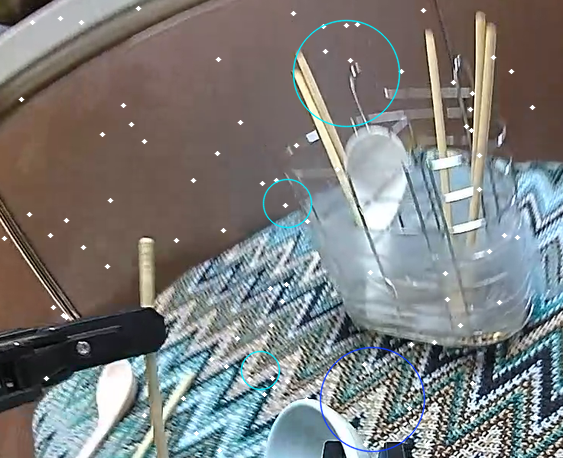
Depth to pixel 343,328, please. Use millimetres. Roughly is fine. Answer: 346 millimeters
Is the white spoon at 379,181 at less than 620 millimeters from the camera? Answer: Yep
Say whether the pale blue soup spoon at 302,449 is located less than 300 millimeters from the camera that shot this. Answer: Yep
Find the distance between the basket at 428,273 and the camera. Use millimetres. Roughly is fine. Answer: 258 millimeters
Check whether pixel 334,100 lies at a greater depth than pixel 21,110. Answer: Yep
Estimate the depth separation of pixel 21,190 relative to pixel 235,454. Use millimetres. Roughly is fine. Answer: 181 millimeters
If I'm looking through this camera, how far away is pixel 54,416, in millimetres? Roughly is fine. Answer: 402 millimeters
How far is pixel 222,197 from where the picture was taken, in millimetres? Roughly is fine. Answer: 542 millimeters
